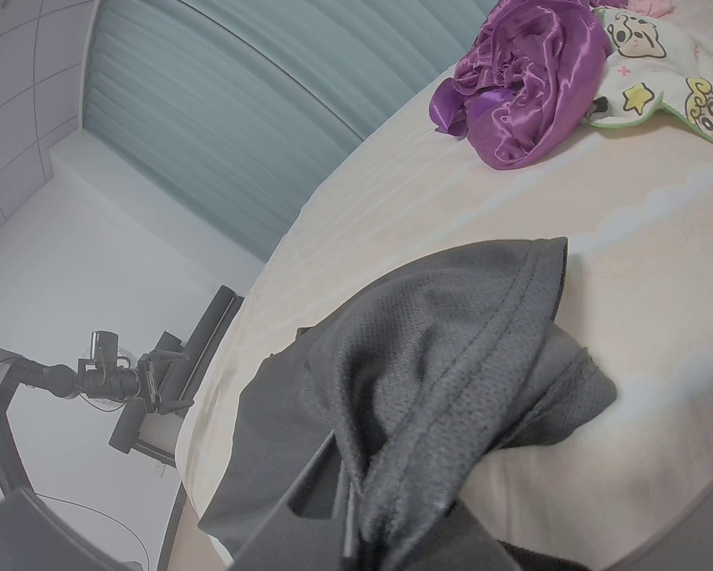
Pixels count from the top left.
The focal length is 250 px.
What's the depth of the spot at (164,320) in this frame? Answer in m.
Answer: 1.835 m
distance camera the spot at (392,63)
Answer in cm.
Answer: 107.0 cm
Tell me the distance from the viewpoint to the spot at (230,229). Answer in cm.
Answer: 226.2 cm
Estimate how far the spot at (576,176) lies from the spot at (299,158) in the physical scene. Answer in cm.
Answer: 178.6 cm
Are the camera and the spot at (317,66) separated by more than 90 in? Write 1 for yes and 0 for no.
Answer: 0
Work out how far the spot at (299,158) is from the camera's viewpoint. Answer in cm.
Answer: 161.5 cm
